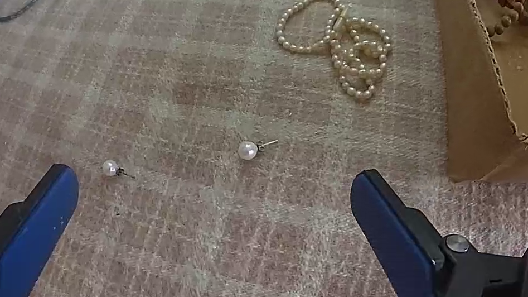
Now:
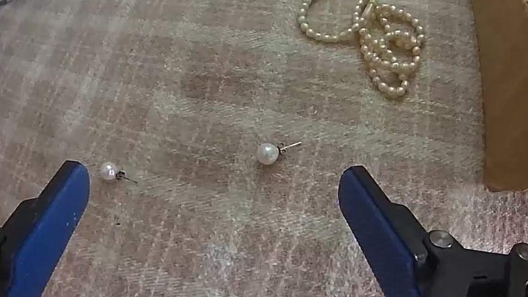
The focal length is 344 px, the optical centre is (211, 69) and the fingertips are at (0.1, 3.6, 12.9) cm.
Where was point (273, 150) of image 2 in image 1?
[252, 147]
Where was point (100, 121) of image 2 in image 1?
[101, 125]
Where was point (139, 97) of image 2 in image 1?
[136, 104]
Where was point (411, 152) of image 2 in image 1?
[377, 148]
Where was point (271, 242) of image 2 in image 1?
[252, 227]
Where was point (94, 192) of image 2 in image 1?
[94, 188]
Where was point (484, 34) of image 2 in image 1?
[446, 42]
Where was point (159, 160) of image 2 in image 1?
[153, 158]
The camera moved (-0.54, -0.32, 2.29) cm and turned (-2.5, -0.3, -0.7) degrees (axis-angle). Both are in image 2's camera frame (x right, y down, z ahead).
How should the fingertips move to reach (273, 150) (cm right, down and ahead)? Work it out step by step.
In image 1: (252, 147)
Lens distortion: small
Without the rotation = (252, 147) rotated by (2.5, 0.3, 0.7) degrees = (253, 132)
Disparity in x = 253 - 273 = -20 px
Pixels from centre = 253 - 211 = 42 px
Depth = (focal length * move right - pixels from centre * move ahead) / disparity = (344 * (-0.54) - 42 * 2.29) / (-20) = (-185.76 - 96.18) / (-20) = -281.94 / (-20) = 14.1 cm
Right of the camera = (x - centre x) * depth / focal length = (273 - 211) * 14.1 / 344 = 2.5 cm
Down from the camera = (y - centre y) * depth / focal length = (150 - 69) * 14.1 / 344 = 3.3 cm
Offset = (right, down, depth) - fingertips = (2.5, 3.3, 14.1) - (0.1, 3.6, 12.9) = (2.4, -0.3, 1.2) cm
Between the fingers? maybe
